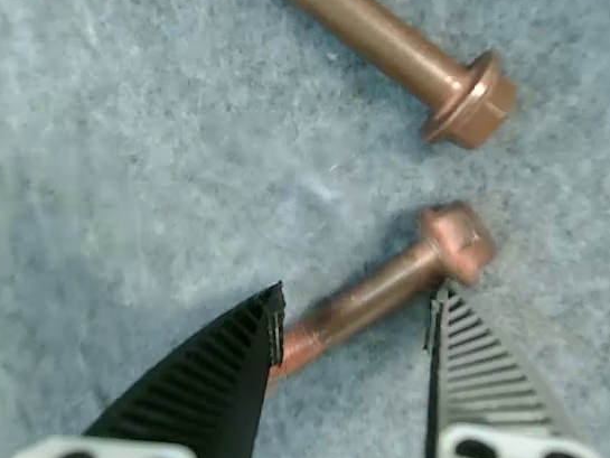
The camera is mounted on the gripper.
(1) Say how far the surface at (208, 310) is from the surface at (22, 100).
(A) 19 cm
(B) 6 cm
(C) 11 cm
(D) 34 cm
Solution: B
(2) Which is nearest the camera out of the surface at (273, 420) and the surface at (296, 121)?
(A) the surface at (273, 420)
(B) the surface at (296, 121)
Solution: B
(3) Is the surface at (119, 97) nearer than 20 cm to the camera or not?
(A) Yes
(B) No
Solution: A
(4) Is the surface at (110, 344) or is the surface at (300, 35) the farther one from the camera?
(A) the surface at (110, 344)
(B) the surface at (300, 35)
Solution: A
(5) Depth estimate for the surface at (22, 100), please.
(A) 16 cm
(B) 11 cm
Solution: B
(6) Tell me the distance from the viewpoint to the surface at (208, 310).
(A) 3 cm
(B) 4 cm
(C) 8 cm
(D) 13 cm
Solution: D
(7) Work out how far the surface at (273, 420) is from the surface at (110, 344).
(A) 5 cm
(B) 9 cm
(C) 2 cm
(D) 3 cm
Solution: A
